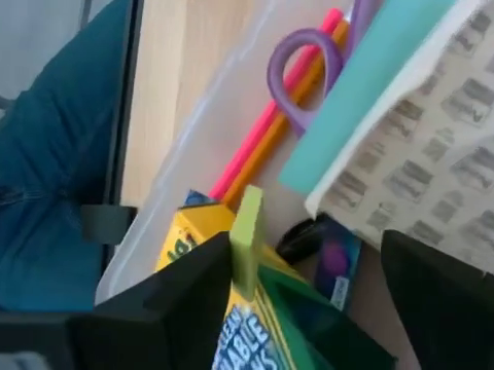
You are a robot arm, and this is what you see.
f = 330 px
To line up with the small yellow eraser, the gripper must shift left.
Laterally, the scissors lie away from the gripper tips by 0.3 cm right.
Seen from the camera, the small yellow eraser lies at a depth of 10.2 cm.
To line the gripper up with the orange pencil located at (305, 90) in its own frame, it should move 0.3 cm right and 4.3 cm up.
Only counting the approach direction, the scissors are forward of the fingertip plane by 5.4 cm.
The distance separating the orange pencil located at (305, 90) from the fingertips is 7.9 cm.
